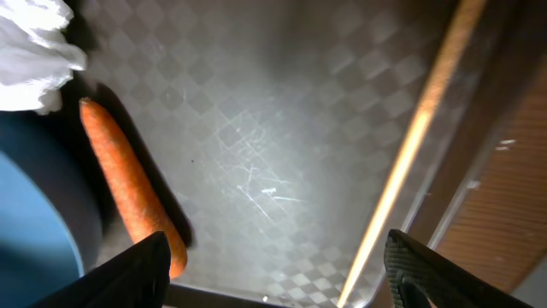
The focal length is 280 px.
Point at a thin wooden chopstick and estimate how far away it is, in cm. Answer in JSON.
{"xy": [414, 131], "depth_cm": 14.6}
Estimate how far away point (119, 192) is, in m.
0.172
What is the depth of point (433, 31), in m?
0.127
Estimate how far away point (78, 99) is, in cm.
16.9
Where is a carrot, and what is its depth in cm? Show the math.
Location: (143, 214)
Edge pixels: (81, 100), (176, 275)
Apparent span = √((176 − 81)² + (275 − 100)²) = 199 px
True span ≈ 13.2 cm
Depth = focal length × true span / apparent span = 280 × 13.2 / 199 = 18.6 cm
